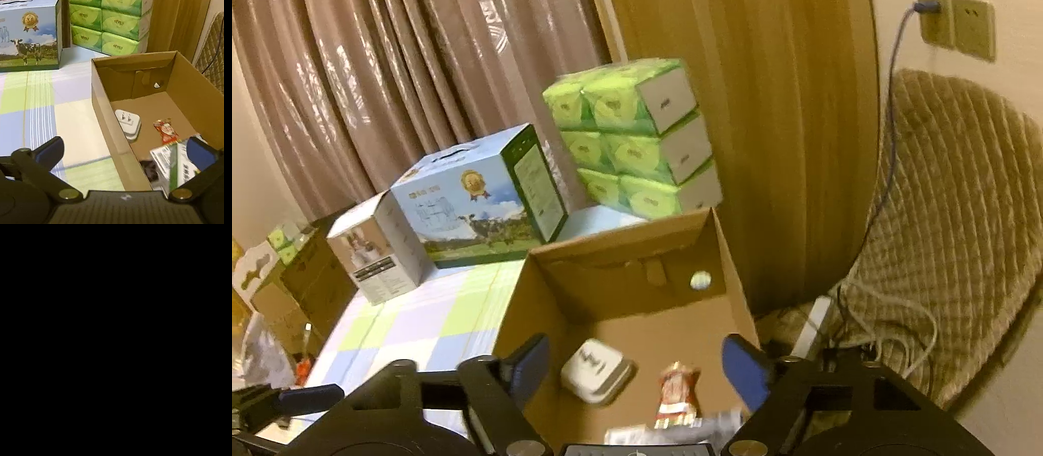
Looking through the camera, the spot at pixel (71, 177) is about 33.6 cm away.
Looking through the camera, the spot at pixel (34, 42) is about 48.1 cm away.
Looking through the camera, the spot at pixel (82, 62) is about 59.6 cm away.
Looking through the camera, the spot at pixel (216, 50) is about 72.5 cm away.
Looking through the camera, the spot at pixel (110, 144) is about 34.5 cm away.
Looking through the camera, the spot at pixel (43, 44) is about 49.1 cm away.
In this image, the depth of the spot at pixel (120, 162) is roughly 30.2 cm.
